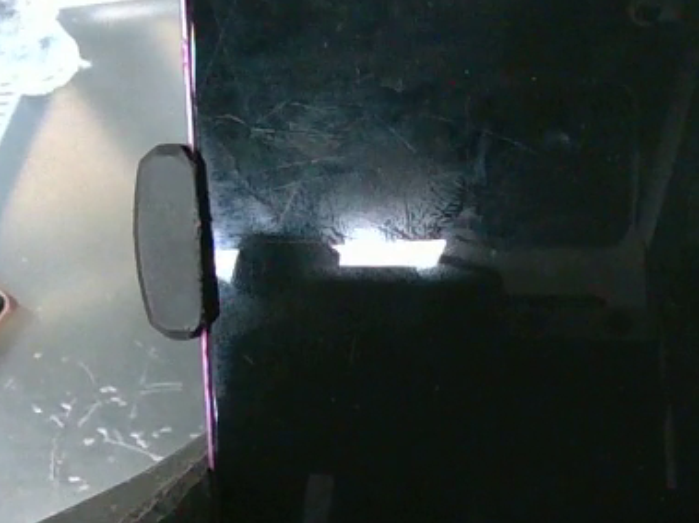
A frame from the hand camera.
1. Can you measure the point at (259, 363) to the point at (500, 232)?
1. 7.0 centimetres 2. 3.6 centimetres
2
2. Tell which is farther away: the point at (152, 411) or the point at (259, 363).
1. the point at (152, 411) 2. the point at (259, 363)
1
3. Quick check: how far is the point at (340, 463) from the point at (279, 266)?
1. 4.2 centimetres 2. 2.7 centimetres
2
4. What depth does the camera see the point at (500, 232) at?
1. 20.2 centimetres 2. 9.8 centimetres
2
